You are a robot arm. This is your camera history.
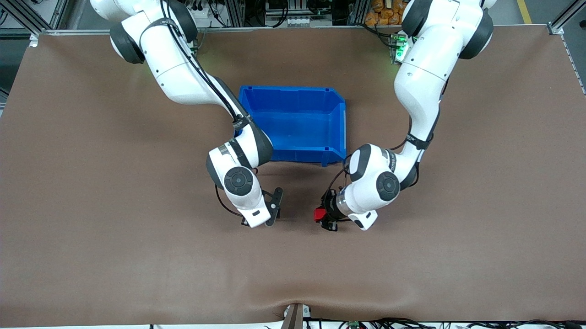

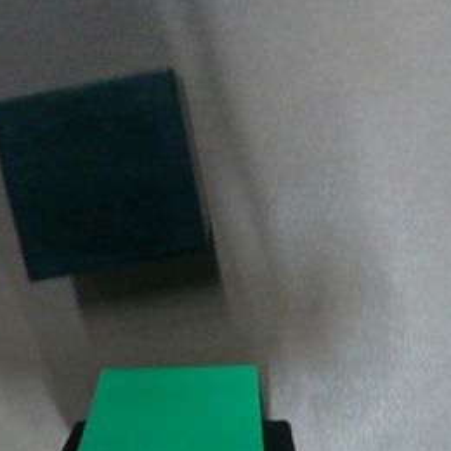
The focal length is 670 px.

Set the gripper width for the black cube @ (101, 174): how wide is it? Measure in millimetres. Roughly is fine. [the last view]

32 millimeters.

